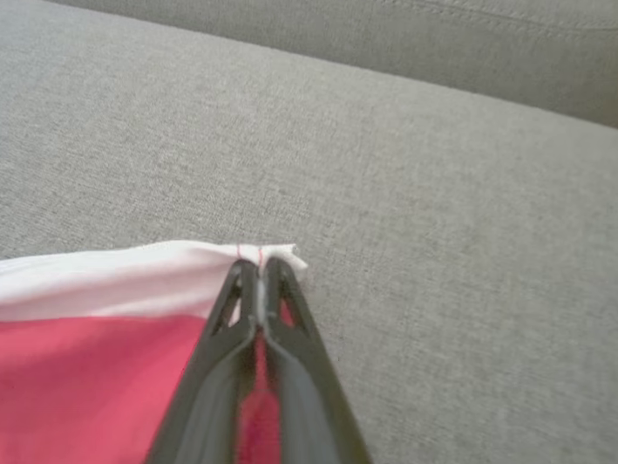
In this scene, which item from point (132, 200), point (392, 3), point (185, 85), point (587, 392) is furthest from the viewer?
point (392, 3)

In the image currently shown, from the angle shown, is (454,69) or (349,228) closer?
(349,228)

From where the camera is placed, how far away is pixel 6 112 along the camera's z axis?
20.3cm

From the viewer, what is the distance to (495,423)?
5.67 inches

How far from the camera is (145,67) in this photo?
0.228 meters

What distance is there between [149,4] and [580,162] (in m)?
0.350

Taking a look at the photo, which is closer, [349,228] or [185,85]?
[349,228]

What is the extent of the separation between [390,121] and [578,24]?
0.733 feet

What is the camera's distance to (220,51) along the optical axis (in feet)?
0.799

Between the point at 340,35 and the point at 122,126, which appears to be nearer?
the point at 122,126

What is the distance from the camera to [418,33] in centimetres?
34.2

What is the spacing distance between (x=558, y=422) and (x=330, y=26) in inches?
12.19

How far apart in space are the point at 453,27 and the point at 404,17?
0.037 m

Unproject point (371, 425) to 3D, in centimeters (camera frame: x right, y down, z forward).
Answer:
(2.0, 6.2, 14.0)

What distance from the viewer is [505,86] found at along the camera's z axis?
0.359m

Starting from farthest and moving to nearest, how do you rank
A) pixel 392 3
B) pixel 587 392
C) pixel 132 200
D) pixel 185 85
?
pixel 392 3 → pixel 185 85 → pixel 132 200 → pixel 587 392

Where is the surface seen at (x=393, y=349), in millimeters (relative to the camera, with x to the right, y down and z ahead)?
(29, 41, 153)

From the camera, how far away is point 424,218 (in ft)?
0.601

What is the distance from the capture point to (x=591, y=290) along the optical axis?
0.171 metres

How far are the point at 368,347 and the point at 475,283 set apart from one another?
0.049 meters

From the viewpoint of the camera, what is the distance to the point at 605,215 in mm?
191

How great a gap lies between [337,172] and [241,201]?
0.045 metres

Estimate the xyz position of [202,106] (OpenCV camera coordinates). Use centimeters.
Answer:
(-5.3, -6.3, 21.2)
